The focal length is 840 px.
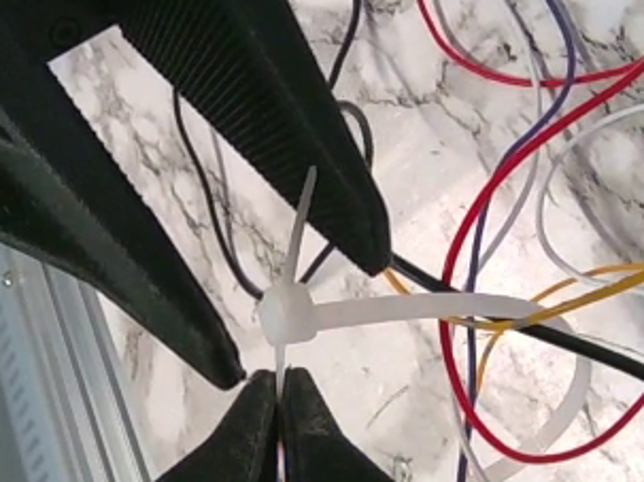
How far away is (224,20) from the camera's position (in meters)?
0.107

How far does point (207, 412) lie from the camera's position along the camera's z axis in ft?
1.100

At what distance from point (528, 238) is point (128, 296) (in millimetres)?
154

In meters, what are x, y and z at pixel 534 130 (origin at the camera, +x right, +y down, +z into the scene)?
(0.059, -0.030, 0.235)

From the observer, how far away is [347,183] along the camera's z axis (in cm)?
10.8

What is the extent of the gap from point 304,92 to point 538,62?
0.146 meters

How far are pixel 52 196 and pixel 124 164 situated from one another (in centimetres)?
30.0

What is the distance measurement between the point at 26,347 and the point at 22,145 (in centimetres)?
39.5

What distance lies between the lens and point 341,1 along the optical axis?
29.3 cm

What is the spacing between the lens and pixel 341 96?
29.0 cm

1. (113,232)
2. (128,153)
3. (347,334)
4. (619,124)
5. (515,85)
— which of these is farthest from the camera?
(128,153)

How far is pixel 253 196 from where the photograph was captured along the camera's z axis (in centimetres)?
32.2

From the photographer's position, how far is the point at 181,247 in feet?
1.164

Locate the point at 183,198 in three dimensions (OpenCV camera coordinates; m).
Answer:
(-0.059, -0.018, 0.357)

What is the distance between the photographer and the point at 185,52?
0.408 feet

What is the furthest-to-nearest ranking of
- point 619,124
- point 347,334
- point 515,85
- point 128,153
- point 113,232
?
point 128,153 → point 347,334 → point 515,85 → point 619,124 → point 113,232

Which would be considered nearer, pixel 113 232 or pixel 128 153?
pixel 113 232

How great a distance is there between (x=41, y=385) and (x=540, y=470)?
307 mm

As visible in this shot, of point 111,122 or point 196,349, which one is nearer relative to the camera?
point 196,349

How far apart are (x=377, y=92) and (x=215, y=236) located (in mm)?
98

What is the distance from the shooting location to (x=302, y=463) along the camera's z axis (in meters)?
0.098

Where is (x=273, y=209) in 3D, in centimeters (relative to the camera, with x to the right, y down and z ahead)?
(-1.9, -1.2, 31.4)

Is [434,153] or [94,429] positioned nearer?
[434,153]
